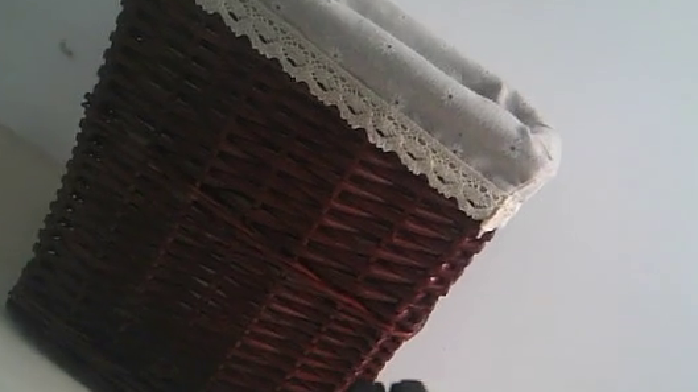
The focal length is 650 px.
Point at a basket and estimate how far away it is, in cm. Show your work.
Location: (236, 260)
Edge pixels: (81, 123), (386, 362)
Apparent size = √((386 - 81)² + (362 - 123)²) = 387 px
Real size ≈ 28.0 cm
Depth = focal length · real size / apparent size = 650 · 28.0 / 387 = 47.0 cm
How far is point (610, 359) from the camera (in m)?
0.727
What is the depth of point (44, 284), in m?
0.520
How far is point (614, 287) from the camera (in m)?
0.697
